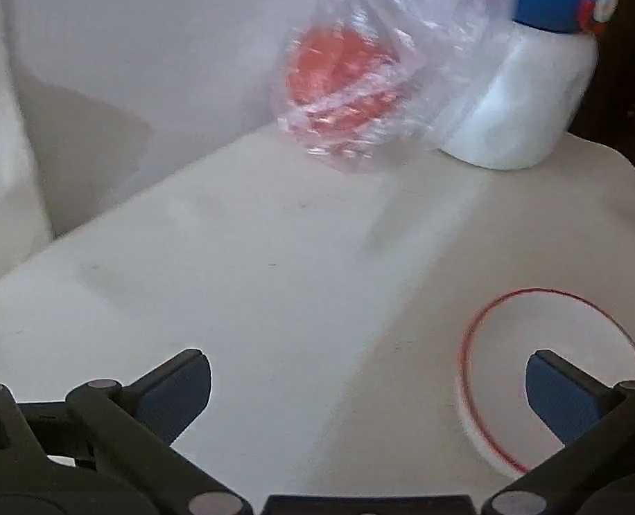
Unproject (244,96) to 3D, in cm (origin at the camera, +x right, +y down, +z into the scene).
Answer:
(-4.5, -9.6, 29.8)

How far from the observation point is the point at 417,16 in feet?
0.723

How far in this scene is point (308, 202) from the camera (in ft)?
0.931

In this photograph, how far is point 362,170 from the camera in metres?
0.303

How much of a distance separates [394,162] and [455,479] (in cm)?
19.0

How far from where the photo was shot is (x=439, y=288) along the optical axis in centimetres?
25.5

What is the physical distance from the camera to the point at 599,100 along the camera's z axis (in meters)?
0.527

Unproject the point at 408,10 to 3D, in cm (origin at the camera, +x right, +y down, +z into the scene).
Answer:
(4.1, -11.5, 22.0)

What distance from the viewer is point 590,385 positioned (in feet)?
0.339

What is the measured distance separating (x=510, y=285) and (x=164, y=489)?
0.758ft

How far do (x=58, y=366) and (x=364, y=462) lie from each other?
0.450 ft

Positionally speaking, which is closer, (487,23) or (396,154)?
(487,23)

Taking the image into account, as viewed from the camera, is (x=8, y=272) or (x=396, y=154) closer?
(x=8, y=272)

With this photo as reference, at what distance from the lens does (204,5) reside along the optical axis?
0.237m

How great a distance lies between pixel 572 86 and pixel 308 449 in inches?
9.68

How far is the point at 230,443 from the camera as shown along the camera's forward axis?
196 millimetres

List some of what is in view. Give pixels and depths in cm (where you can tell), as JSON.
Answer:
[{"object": "white table", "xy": [259, 254], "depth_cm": 25.8}, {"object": "clear plastic bag", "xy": [398, 31]}]

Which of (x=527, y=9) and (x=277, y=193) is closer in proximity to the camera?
(x=527, y=9)
